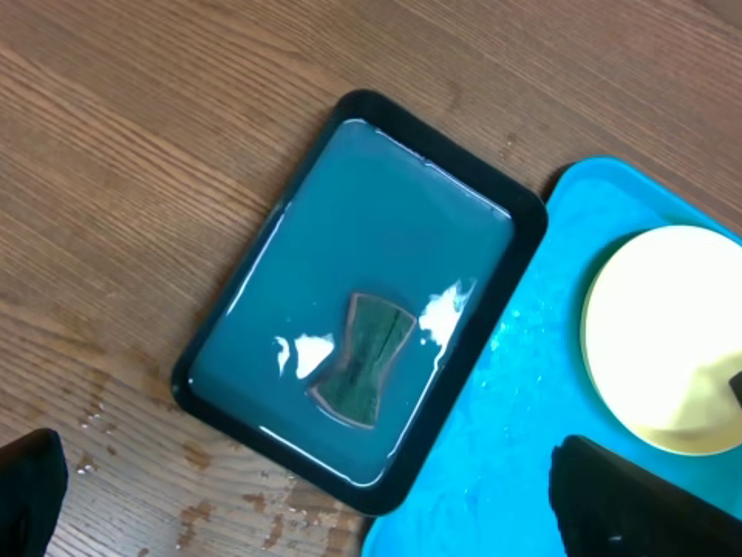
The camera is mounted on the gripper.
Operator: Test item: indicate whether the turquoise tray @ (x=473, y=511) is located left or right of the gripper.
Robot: right
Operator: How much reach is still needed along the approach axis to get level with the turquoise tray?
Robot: 8.0 inches
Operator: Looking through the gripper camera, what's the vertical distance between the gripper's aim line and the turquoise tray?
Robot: down 10.4 inches
